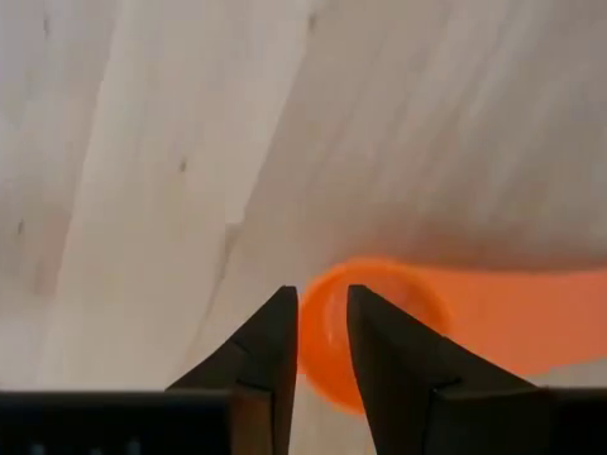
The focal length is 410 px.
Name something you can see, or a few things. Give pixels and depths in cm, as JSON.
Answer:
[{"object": "orange cup", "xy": [423, 301], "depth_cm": 14.7}]

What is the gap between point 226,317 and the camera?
0.200m

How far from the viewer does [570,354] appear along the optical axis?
0.141m

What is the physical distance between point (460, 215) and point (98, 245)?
180 millimetres

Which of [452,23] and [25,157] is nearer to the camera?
[452,23]

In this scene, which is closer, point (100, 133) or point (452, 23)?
point (452, 23)

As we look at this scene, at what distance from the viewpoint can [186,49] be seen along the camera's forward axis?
0.590 feet

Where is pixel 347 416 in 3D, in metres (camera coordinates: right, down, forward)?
(0.020, 0.089, 0.191)

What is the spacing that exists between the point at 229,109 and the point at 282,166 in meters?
0.035

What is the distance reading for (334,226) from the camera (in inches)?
6.92

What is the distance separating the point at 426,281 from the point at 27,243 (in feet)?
0.722

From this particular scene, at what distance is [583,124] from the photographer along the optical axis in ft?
0.472

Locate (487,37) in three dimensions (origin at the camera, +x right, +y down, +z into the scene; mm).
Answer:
(65, -67, 147)

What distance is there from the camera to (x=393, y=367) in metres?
0.073

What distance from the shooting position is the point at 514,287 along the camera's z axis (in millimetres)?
139

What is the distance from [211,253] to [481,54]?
0.456 ft

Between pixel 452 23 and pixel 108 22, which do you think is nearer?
pixel 452 23

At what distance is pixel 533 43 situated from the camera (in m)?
0.144
